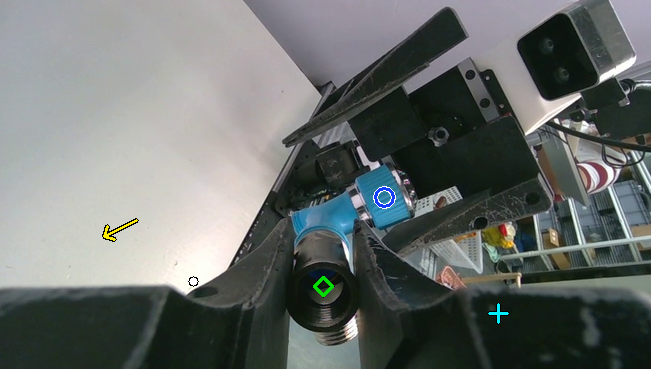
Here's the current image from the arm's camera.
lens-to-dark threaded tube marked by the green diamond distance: 12 cm
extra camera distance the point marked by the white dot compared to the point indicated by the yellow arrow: 6 cm
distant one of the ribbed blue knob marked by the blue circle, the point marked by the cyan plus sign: The ribbed blue knob marked by the blue circle
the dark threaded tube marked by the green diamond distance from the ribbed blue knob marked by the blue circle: 10 cm
